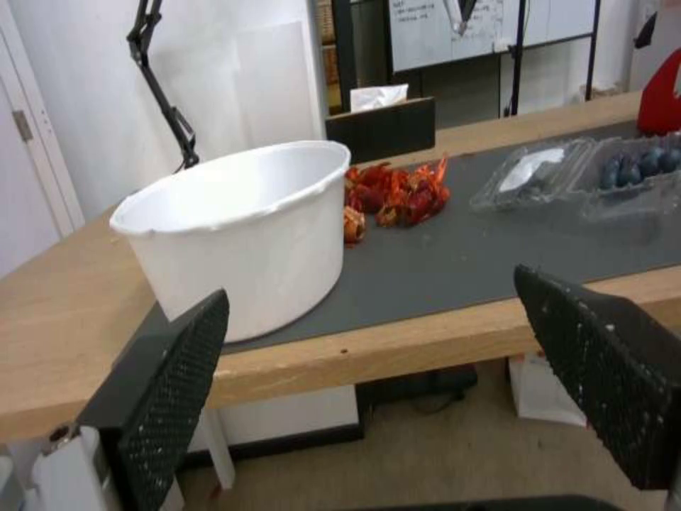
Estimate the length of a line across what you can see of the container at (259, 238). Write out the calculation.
Actual size ≈ 16.7 cm
Edges: (148, 280), (341, 208)
Apparent size = √((341 − 148)² + (280 − 208)²) = 206 px
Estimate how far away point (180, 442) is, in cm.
8.8
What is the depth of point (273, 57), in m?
0.805
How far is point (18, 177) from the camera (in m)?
0.680
